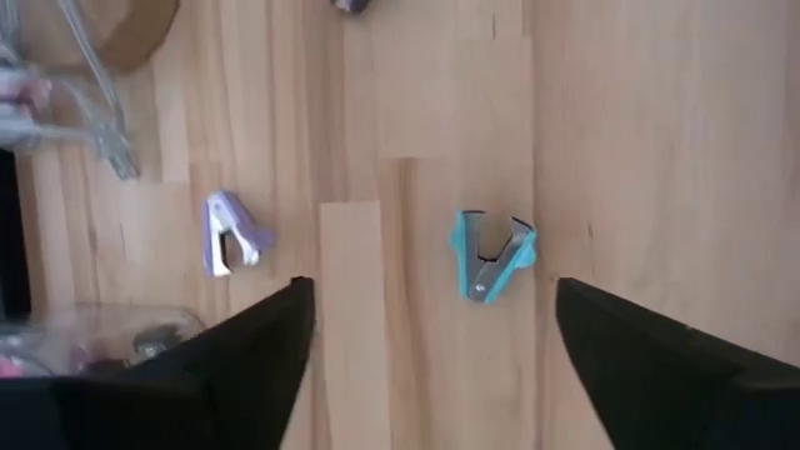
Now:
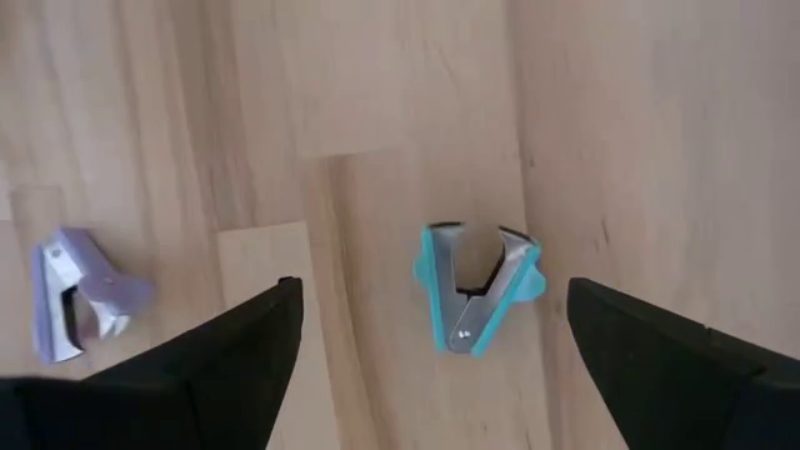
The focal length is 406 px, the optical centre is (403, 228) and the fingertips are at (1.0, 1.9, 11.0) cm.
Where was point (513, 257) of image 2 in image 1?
[517, 238]
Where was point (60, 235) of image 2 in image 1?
[221, 196]
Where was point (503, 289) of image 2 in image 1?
[508, 259]
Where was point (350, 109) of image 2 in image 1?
[418, 127]
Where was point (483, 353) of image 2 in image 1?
[492, 302]
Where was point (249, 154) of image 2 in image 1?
[346, 152]
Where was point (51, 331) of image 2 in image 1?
[212, 257]
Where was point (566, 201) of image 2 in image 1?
[563, 202]
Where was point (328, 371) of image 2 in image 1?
[384, 306]
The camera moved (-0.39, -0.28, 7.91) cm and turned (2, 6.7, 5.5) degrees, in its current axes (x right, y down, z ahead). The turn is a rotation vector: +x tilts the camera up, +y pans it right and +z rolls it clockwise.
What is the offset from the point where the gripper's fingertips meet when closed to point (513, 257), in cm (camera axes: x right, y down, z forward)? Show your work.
Same point in image 1: (517, 238)
Lens distortion: small
With the camera's turn undone = (517, 238) rotated by (-2, -6.7, -5.5) degrees = (468, 243)
Parallax in x = 468 − 513 = -45 px
Pixels from centre = 468 − 403 = 65 px
Depth = (focal length × move right − pixels from centre × move ahead) / parallax = (406 × (-0.39) − 65 × 7.91) / (-45) = (-158.34 − 514.15) / (-45) = -672.49 / (-45) = 14.9 cm
Right of the camera = (x − centre x) × depth / focal length = (513 − 403) × 14.9 / 406 = 4.0 cm
Down from the camera = (y − centre y) × depth / focal length = (257 − 228) × 14.9 / 406 = 1.1 cm
Offset = (right, down, depth) − fingertips = (4.0, 1.1, 14.9) − (1.0, 1.9, 11.0) = (3.0, -0.8, 3.9) cm
If I closed now, would that point be between the fingertips? no
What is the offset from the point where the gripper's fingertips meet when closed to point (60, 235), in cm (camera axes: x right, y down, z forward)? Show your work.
Same point in image 1: (221, 196)
Lens distortion: small
With the camera's turn undone = (221, 196) rotated by (-2, -6.7, -5.5) degrees = (159, 230)
Parallax in x = 159 − 60 = 99 px
Pixels from centre = 159 − 403 = -244 px
Depth = (focal length × move right − pixels from centre × move ahead) / parallax = (406 × (-0.39) − (-244) × 7.91) / 99 = (-158.34 − (-1930.04)) / 99 = 1771.7 / 99 = 17.9 cm
Right of the camera ≈ -15.3 cm
Down from the camera ≈ 0.3 cm
Offset = (right, down, depth) − fingertips = (-15.3, 0.3, 17.9) − (1.0, 1.9, 11.0) = (-16.3, -1.6, 6.9) cm
If I closed now, would that point be between the fingertips? no
